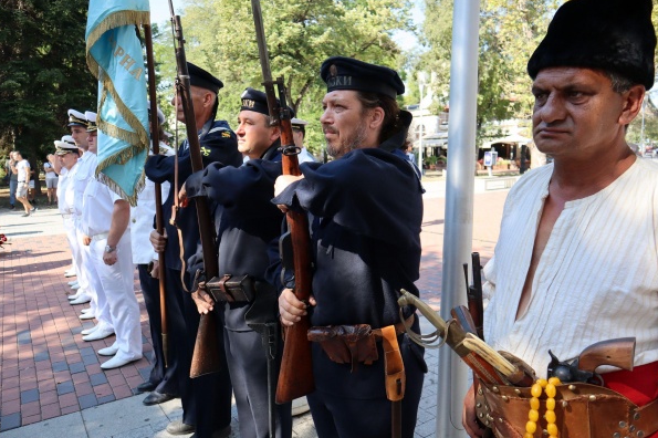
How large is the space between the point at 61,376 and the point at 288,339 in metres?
3.68

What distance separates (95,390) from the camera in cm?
456

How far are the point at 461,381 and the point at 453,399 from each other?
0.35 ft

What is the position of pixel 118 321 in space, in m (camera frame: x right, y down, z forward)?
(-2.11, 1.03, 5.18)

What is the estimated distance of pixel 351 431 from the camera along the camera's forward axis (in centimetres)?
215

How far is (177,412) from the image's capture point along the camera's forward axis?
4.08 metres

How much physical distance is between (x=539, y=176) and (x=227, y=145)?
223 cm

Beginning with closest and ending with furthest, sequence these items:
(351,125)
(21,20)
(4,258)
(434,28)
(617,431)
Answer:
(617,431), (351,125), (4,258), (21,20), (434,28)

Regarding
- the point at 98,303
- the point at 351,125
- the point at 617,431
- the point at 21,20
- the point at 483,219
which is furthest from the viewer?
the point at 21,20

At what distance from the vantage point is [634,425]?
1.27 meters

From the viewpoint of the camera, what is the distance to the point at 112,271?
5.16 metres

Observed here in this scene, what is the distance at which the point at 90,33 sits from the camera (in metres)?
3.53

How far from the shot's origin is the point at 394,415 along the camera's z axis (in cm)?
211

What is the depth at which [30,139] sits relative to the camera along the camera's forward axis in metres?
23.0

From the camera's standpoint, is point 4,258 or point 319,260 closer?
point 319,260

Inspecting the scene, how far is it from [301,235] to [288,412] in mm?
1277

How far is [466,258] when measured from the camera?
270 centimetres

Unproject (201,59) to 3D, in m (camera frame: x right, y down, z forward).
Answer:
(-7.19, -9.04, 29.06)

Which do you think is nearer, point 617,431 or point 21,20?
point 617,431

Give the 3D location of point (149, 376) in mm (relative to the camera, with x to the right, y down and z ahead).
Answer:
(-1616, 1422, 4643)

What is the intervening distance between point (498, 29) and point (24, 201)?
1017 inches

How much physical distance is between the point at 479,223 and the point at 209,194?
1147 cm

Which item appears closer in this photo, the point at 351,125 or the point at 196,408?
the point at 351,125
